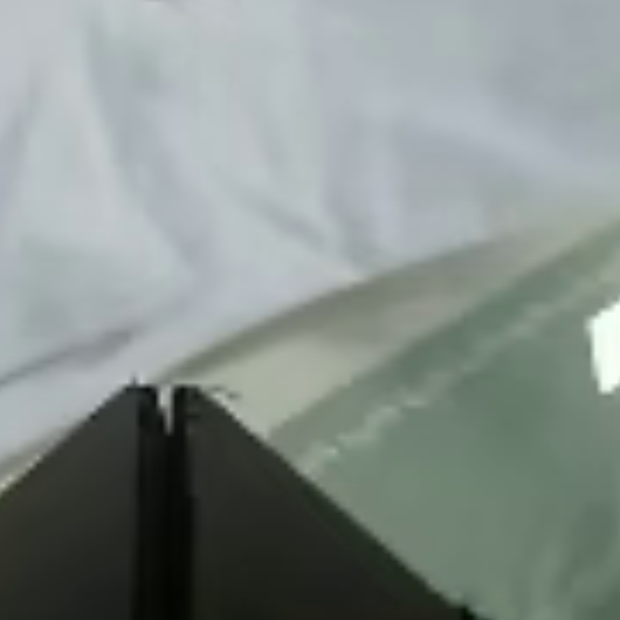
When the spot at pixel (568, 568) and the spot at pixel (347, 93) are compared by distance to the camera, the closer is the spot at pixel (347, 93).
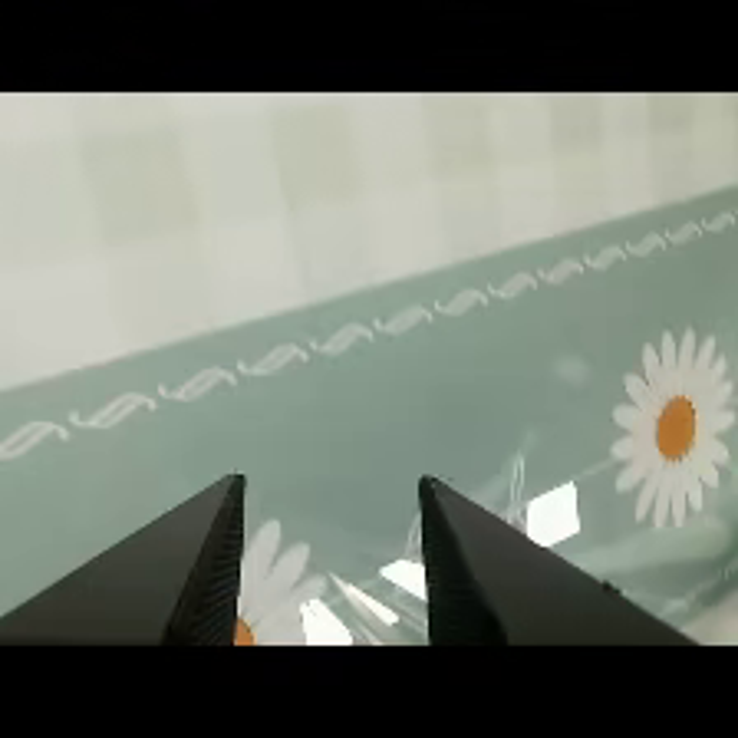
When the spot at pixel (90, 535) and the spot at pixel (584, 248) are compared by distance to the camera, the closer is the spot at pixel (90, 535).
